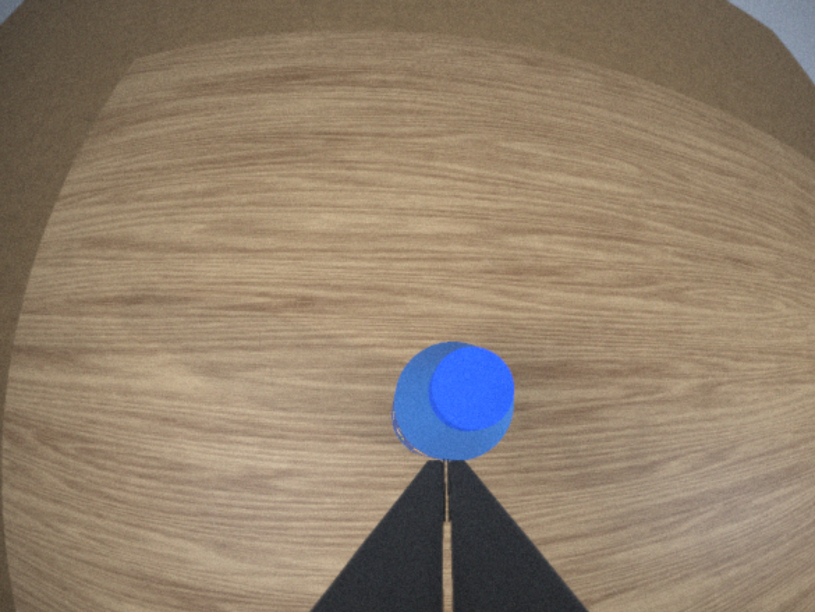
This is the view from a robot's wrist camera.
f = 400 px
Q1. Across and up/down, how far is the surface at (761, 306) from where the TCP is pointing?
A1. Go 13.4 in right and 1.1 in up.

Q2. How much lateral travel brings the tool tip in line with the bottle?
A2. Probably 0.2 in right.

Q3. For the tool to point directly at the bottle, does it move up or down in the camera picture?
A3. The answer is up.

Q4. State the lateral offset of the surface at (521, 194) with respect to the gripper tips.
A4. Around 2.6 in right.

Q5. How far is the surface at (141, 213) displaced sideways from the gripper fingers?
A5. Should be 10.3 in left.

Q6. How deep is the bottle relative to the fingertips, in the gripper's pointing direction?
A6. Roughly 0.8 in.

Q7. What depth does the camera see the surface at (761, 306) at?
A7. The depth is 13.2 in.

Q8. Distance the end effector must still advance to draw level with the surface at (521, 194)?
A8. The surface at (521, 194): 8.9 in.

